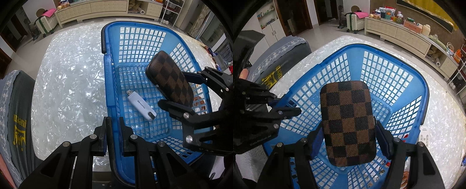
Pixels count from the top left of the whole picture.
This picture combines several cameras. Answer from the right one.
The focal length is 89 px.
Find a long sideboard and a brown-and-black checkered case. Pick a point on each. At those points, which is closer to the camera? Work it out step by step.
Long sideboard: pixel (407, 36), depth: about 87.7 cm
Brown-and-black checkered case: pixel (347, 123), depth: about 9.5 cm
Comparison: 9.5 < 87.7
Closer to the camera: brown-and-black checkered case
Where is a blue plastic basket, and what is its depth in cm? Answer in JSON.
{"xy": [425, 94], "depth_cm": 10.2}
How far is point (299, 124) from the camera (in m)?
0.17
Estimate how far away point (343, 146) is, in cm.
8.9
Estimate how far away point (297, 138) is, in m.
0.17
